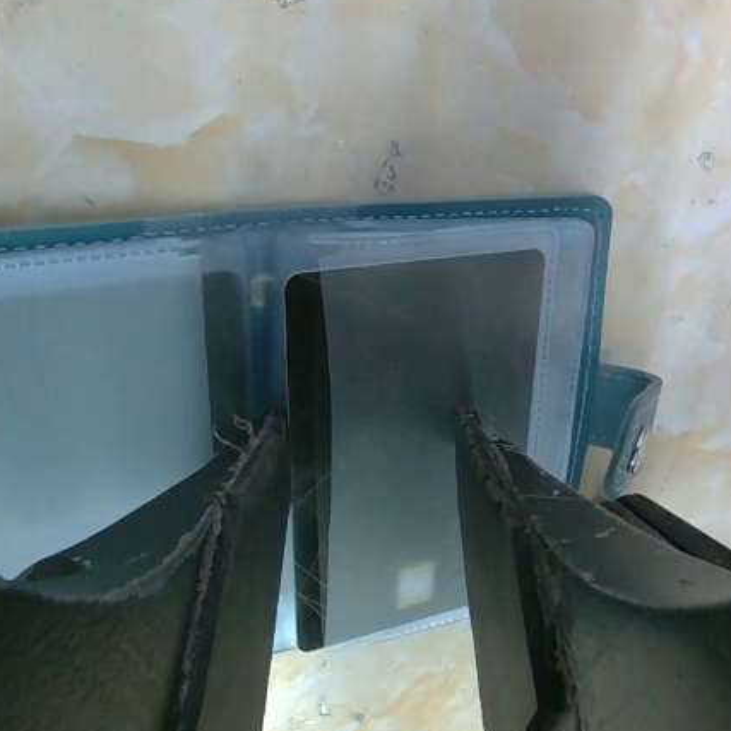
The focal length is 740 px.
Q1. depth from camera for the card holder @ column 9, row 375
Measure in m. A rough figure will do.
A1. 0.13 metres

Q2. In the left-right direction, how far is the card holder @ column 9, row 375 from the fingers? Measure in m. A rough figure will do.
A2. left 0.06 metres

